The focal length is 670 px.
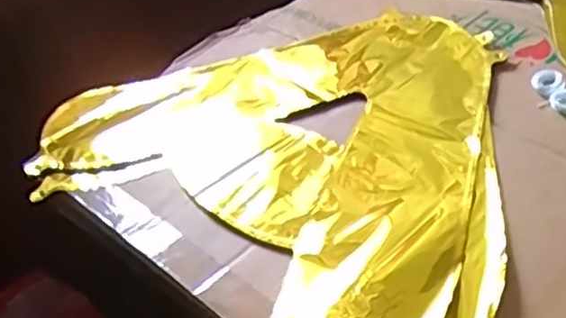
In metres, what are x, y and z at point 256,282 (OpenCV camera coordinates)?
(-0.016, 0.079, 0.431)

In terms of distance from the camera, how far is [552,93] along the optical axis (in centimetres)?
52.2

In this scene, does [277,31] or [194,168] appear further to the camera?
[277,31]

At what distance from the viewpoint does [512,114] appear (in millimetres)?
516

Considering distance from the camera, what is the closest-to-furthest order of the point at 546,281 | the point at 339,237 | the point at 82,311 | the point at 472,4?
the point at 546,281, the point at 339,237, the point at 472,4, the point at 82,311

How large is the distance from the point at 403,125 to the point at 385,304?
179 mm

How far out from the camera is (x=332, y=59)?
2.029ft

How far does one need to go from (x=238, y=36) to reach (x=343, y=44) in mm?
120

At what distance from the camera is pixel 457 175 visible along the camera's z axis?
46.8 cm

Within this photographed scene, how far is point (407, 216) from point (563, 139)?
5.81 inches

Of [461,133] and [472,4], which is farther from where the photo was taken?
[472,4]

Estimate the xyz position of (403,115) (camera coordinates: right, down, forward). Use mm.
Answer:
(97, -35, 533)

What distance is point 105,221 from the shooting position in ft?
1.689

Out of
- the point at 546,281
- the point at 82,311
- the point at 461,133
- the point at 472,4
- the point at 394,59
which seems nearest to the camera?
the point at 546,281

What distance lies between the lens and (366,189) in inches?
18.70

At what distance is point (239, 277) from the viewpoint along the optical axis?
44.1cm

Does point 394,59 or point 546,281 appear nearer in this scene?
point 546,281

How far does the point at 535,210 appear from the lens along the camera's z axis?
17.16 inches

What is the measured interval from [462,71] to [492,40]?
5.8cm

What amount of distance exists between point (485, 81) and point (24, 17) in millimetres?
696

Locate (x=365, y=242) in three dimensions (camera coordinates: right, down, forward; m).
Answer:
(0.054, 0.054, 0.431)

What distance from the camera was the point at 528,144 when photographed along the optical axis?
48.9 cm

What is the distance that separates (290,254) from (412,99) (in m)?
0.183
